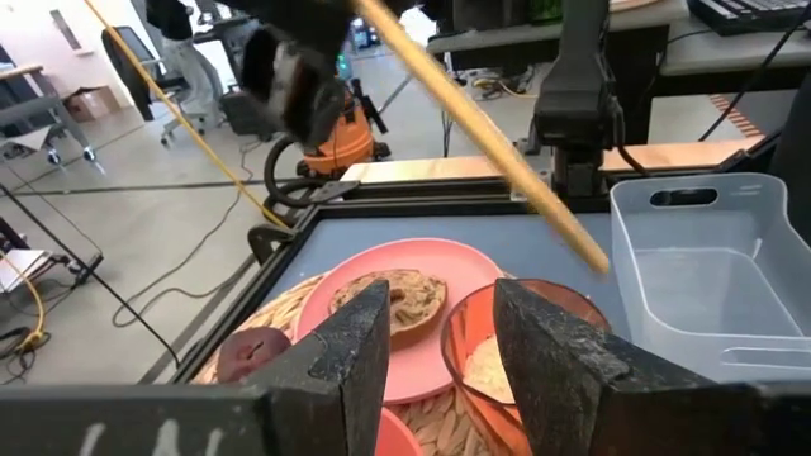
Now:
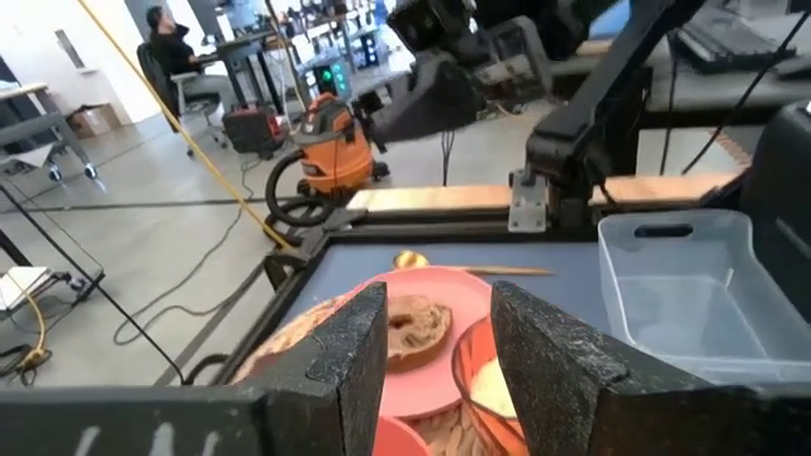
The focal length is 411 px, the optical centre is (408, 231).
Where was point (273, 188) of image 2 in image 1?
[271, 169]
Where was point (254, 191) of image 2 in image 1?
[253, 173]
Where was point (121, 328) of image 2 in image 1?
[119, 311]
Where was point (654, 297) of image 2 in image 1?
[672, 270]
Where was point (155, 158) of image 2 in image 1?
[154, 141]
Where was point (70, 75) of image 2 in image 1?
[66, 56]
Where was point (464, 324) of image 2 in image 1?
[458, 297]
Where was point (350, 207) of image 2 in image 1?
[343, 180]
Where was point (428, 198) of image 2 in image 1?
[426, 169]
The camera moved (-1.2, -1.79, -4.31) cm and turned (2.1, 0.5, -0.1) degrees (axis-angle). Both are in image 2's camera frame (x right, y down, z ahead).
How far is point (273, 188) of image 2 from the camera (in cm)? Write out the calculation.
In image 1: (271, 169)
Lens distortion: small
With the camera's turn undone = (271, 169) rotated by (-2.1, -0.5, 0.1) degrees = (268, 184)
Shift in x = 268 - 273 = -5 px, too small to triangulate
Depth ~ 247.4 cm
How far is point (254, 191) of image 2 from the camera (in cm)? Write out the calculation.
In image 1: (253, 173)
Lens distortion: small
With the camera's turn undone = (253, 173) rotated by (-2.1, -0.5, 0.1) degrees = (250, 188)
Shift in x = 250 - 254 = -4 px, too small to triangulate
Depth ~ 321.2 cm
